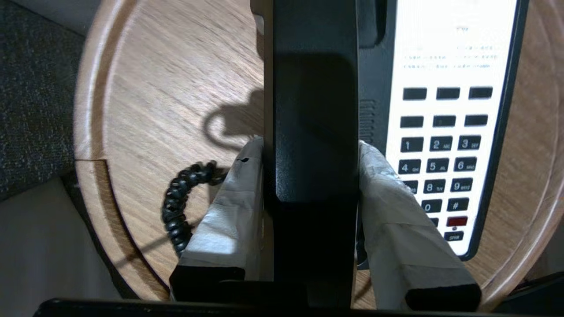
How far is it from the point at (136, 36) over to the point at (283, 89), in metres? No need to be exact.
0.17 m
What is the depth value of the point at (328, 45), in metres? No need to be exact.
0.10 m
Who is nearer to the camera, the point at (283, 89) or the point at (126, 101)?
The point at (283, 89)
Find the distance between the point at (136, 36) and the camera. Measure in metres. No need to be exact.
0.21 m
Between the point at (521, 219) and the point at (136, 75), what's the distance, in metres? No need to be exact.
0.36 m
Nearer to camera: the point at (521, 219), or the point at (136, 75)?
The point at (136, 75)
